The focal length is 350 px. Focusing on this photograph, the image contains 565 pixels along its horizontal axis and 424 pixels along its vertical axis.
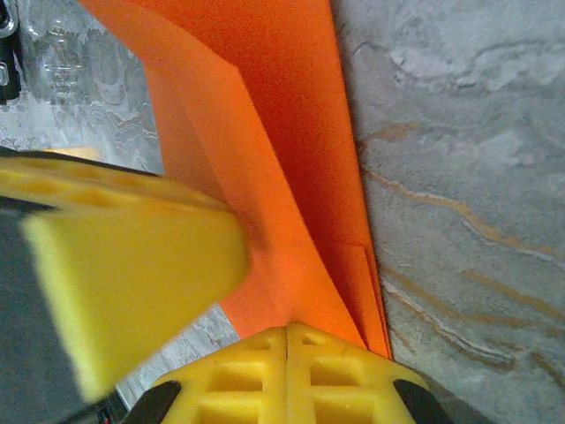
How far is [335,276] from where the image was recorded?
0.076 metres

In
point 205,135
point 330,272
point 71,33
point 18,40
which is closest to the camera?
point 330,272

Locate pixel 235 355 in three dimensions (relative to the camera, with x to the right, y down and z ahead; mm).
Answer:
(-10, 31, 74)

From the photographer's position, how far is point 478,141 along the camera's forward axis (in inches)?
2.01

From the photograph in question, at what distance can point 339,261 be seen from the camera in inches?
2.91

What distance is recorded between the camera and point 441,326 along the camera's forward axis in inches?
2.43

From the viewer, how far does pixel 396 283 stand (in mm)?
67

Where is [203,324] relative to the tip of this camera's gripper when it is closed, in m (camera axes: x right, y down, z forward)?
(-0.035, 0.012, 0.052)

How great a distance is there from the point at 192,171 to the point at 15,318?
72 mm

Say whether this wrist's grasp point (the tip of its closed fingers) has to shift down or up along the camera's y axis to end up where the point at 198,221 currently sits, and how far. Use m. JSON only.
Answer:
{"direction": "up", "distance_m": 0.034}

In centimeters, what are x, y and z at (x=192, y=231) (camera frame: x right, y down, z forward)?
(-1.8, 0.4, 6.9)

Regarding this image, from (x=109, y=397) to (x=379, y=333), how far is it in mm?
398

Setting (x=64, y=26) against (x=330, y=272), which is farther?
(x=64, y=26)

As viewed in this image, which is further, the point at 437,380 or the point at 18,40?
the point at 18,40

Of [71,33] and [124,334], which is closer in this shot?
[124,334]

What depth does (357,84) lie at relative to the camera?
0.212 ft

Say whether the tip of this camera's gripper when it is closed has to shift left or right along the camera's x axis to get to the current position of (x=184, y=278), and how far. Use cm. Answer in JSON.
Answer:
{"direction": "left", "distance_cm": 2.1}

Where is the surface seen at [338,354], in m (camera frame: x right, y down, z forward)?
(0.012, 0.030, 0.073)

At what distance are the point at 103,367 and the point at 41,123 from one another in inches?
16.04

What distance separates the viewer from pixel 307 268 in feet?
0.263

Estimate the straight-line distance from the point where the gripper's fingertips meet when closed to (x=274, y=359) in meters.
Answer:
0.022

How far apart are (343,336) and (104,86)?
6.86 inches

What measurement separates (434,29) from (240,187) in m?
0.058

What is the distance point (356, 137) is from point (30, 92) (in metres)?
0.453

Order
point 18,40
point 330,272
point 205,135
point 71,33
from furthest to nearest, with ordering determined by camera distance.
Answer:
point 18,40 > point 71,33 > point 205,135 > point 330,272

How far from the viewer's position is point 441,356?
63 millimetres

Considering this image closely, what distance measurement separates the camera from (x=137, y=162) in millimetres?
165
